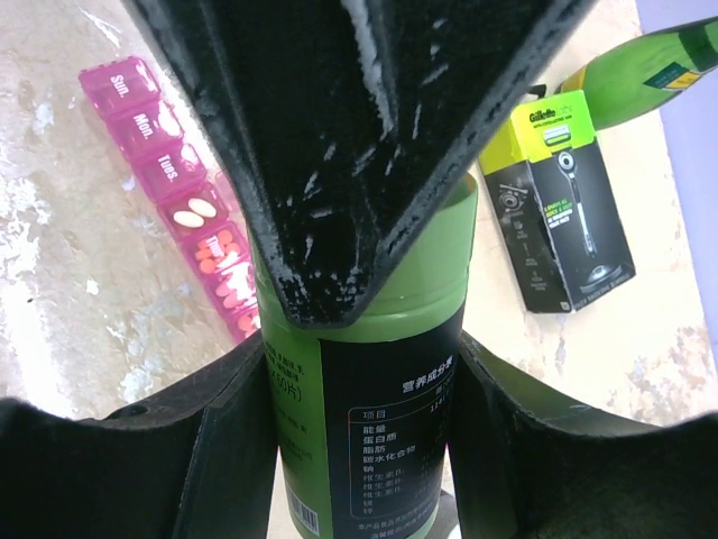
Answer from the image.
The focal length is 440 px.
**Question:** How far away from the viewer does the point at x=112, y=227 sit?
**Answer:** About 27.9 cm

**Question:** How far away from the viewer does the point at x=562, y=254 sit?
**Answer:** About 37.7 cm

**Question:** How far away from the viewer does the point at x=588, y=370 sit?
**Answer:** About 45.7 cm

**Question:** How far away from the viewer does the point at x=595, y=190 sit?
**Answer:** About 39.9 cm

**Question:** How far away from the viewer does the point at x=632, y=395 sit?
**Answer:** About 48.4 cm

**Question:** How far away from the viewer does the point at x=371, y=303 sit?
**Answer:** About 8.1 cm

